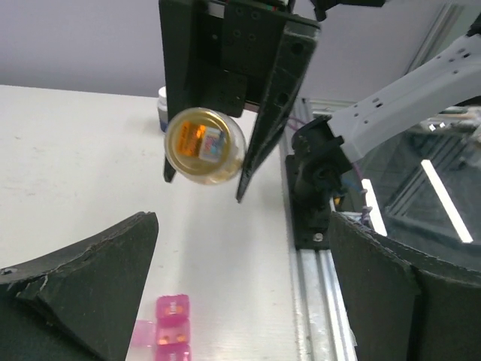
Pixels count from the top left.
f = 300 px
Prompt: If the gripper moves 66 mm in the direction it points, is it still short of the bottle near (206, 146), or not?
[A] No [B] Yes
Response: A

